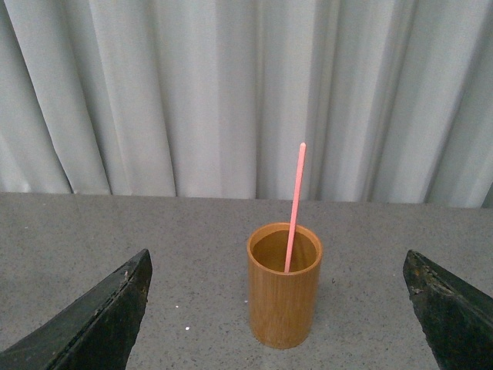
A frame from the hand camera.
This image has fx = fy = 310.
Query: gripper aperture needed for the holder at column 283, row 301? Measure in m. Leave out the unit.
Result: 0.073
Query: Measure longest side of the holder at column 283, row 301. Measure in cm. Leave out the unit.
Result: 14.9
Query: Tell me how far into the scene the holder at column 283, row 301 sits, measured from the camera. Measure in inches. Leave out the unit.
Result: 12.5
